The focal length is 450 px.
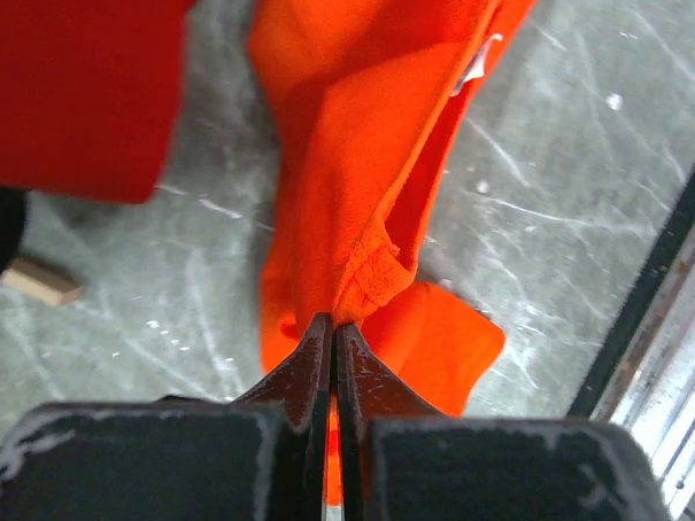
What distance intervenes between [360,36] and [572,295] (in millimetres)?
236

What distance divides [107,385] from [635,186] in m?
0.423

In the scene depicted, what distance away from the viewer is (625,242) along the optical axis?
33.0 cm

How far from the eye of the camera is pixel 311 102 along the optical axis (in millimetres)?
267

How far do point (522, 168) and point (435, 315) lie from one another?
0.121 m

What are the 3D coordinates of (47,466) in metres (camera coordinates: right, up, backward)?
(-0.020, -0.014, -0.029)

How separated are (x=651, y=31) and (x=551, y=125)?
0.089 m

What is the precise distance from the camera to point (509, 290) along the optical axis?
0.335 metres

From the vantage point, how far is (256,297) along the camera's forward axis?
1.098ft

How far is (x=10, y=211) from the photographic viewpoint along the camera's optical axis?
237 mm

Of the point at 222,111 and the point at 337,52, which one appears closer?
the point at 337,52

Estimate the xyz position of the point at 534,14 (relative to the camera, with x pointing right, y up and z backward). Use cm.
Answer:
(12.7, 16.7, -30.6)

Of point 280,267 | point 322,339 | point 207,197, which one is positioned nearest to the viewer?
point 322,339

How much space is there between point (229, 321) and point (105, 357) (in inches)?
4.03

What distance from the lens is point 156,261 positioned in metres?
0.330

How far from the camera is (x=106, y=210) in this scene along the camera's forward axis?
1.066 feet

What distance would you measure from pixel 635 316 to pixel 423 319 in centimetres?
17.9

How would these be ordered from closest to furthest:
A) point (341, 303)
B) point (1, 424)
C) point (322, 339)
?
point (322, 339), point (341, 303), point (1, 424)

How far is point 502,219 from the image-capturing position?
1.073ft

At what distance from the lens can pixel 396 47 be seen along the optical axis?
25.7 cm

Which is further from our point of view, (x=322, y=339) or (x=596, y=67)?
(x=596, y=67)

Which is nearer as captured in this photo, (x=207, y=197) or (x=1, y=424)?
(x=207, y=197)

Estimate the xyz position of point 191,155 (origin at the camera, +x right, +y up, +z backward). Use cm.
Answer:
(-11.1, 7.5, -31.9)
